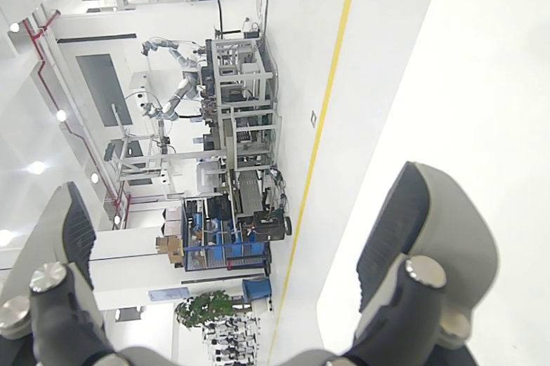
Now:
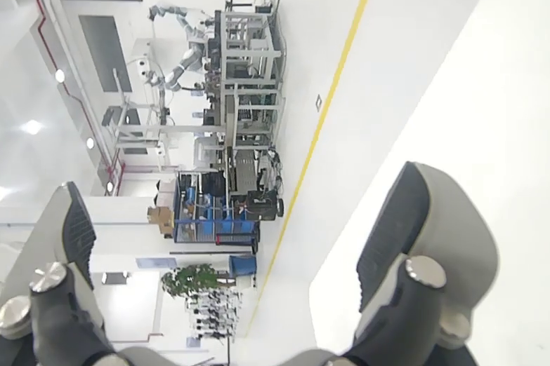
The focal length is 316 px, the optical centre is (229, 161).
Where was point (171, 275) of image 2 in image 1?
[185, 306]
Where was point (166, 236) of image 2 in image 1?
[177, 265]
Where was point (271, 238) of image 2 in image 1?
[282, 258]
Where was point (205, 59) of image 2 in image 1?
[200, 87]
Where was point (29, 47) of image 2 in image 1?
[30, 91]
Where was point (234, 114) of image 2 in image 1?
[233, 137]
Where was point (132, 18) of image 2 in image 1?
[127, 54]
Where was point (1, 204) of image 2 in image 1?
[9, 247]
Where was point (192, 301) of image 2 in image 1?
[209, 331]
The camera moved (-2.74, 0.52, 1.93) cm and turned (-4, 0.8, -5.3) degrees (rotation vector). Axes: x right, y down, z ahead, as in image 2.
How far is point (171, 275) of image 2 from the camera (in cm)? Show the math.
Match in image 1: (185, 306)
Lens distortion: small
Corrected for the turn = (185, 306) rotated by (4, -0.8, 5.3) degrees = (170, 276)
Parallax in x = 170 − 171 = -1 px, too small to triangulate
Depth by eye ≈ 608.7 cm
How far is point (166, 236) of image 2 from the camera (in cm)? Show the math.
Match in image 1: (177, 265)
Lens distortion: small
Corrected for the turn = (177, 265) rotated by (4, -0.8, 5.3) degrees = (165, 236)
Parallax in x = 165 − 166 = -1 px, too small to triangulate
Depth by eye ≈ 604.1 cm
